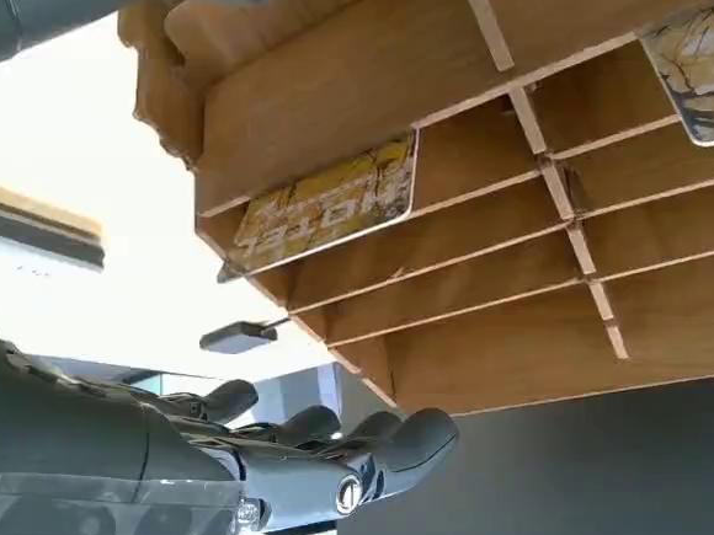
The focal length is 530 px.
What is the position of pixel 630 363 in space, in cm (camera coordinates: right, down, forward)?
(10.3, 3.7, 20.8)

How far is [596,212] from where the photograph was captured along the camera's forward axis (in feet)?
0.51

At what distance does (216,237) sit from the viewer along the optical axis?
17.4 centimetres

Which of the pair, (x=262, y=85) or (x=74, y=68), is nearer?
(x=262, y=85)

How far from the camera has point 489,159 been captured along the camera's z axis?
15.6cm

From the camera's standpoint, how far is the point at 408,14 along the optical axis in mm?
149

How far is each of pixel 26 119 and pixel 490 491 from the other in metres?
0.29

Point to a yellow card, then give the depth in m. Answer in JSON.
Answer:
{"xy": [326, 209], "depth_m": 0.131}

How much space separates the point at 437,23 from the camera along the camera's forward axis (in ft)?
0.47

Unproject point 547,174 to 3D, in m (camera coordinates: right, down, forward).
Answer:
(0.050, -0.025, 0.146)

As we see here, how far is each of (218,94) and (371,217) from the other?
9.4 centimetres

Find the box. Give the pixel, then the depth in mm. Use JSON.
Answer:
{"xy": [484, 349], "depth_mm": 236}

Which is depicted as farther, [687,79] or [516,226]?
[516,226]

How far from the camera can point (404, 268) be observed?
0.18 m

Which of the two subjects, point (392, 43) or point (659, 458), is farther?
point (659, 458)

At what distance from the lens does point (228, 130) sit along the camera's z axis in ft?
0.56

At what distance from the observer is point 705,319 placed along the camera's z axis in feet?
0.66

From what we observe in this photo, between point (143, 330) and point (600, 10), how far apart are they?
0.49 metres

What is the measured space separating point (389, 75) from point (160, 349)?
0.52m
